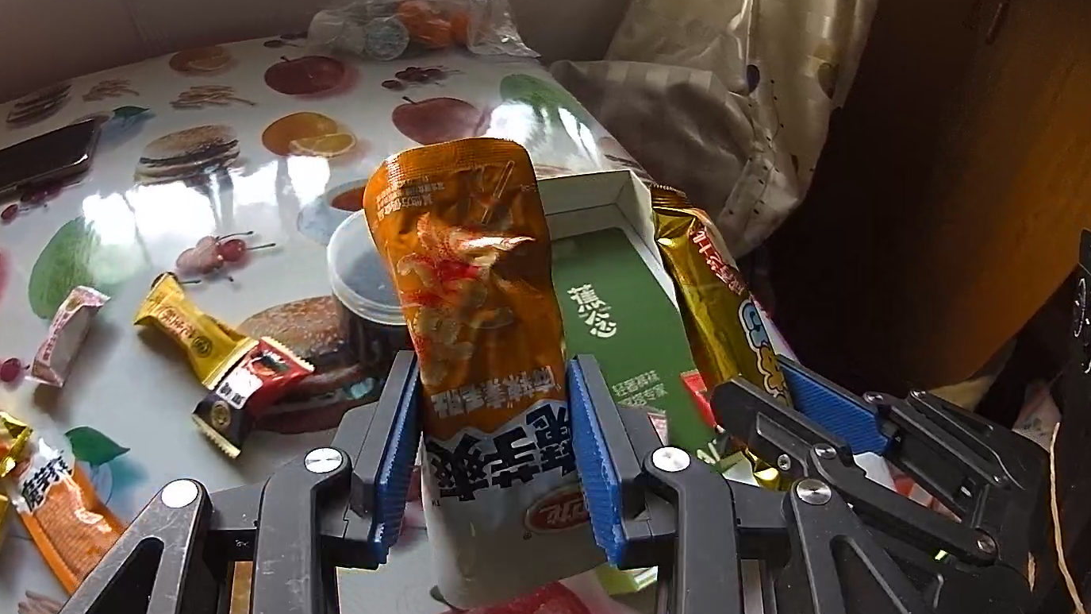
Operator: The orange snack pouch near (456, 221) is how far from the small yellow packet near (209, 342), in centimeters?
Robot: About 18.1 centimeters
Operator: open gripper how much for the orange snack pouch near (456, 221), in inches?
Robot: About 1.3 inches
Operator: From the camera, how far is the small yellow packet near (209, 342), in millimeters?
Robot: About 224 millimeters
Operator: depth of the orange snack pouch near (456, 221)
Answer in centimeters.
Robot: About 12.5 centimeters
